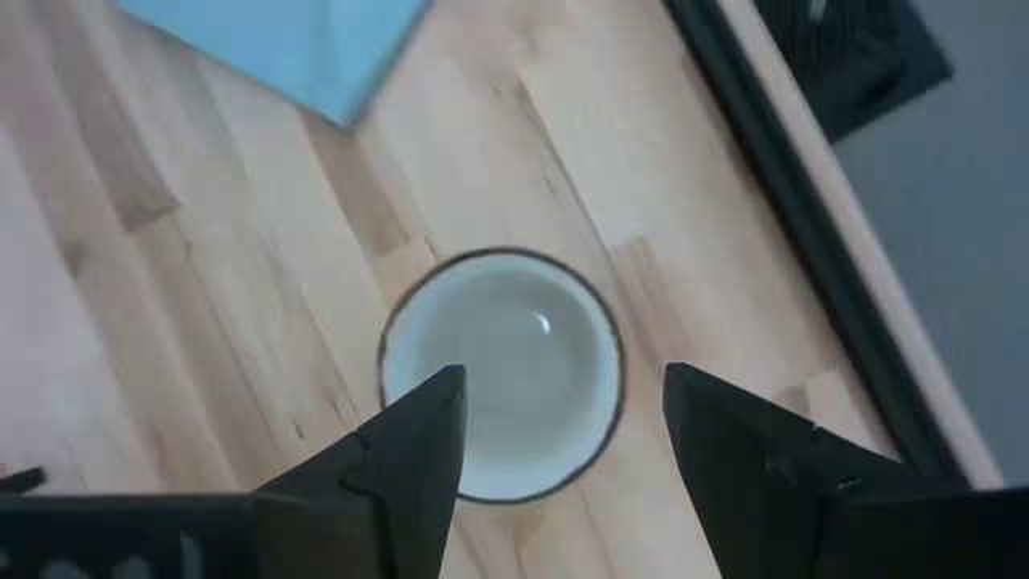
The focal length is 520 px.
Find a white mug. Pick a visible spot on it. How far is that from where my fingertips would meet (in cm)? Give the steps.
Where the fingertips would meet: pixel (566, 380), depth ≈ 10.9 cm
White mug: pixel (502, 314), depth ≈ 19.4 cm
Forward = object depth − fingertip depth = 19.4 − 10.9 = 8.5 cm
Right of the fingertips ≈ -1.6 cm
Down from the fingertips ≈ -1.0 cm
Straight-line distance = √(forward² + right² + down²) = √(8.5² + (-1.6)² + (-1.0)²) = 8.7 cm
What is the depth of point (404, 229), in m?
0.316
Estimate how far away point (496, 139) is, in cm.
31.5
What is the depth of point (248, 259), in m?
0.320
